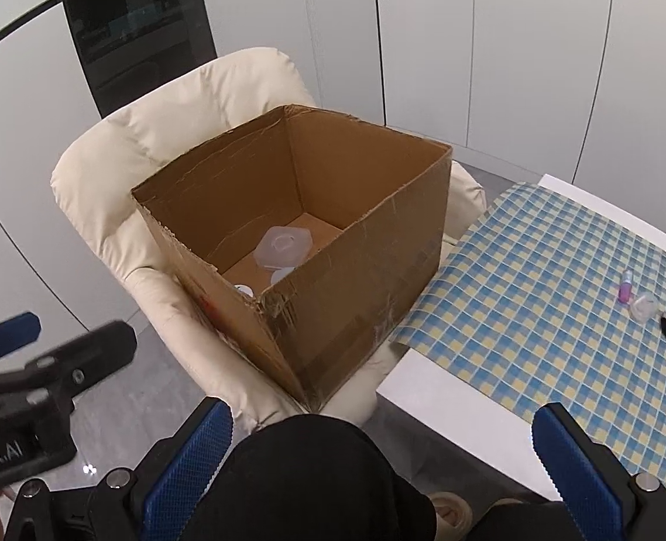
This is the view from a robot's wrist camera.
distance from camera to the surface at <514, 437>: 312 millimetres.
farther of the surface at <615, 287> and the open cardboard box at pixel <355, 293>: The surface at <615, 287>.
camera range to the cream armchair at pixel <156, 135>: 544 millimetres.
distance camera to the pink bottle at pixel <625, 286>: 388 millimetres.
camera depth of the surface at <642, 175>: 875 millimetres.
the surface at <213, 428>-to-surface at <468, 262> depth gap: 383 millimetres.
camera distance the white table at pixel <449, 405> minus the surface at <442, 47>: -806 millimetres.
